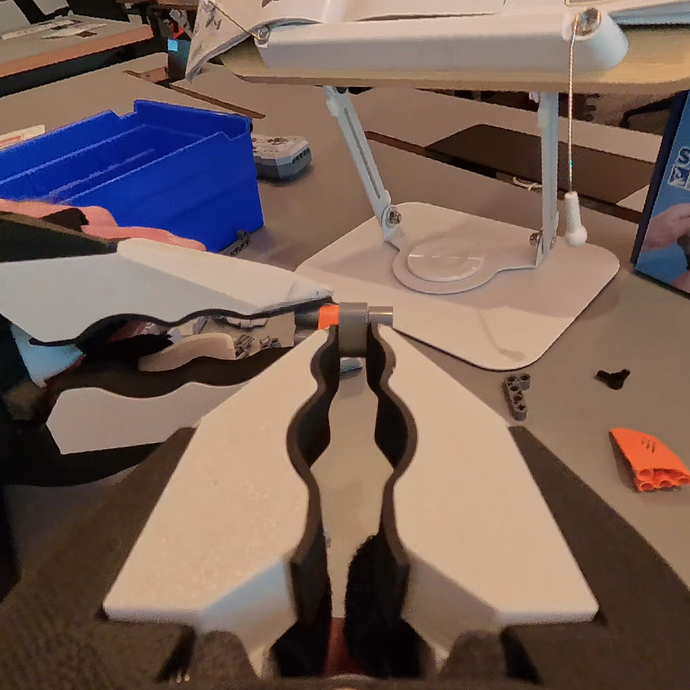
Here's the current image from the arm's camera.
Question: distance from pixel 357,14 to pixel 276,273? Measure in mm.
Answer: 211 mm.

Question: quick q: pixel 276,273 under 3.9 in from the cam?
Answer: No.

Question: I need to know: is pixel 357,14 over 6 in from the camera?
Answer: Yes.

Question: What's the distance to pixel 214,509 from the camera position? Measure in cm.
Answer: 7.5 cm.

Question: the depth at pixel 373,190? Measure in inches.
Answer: 16.9 in.

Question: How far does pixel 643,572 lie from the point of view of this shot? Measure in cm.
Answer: 6.6 cm.

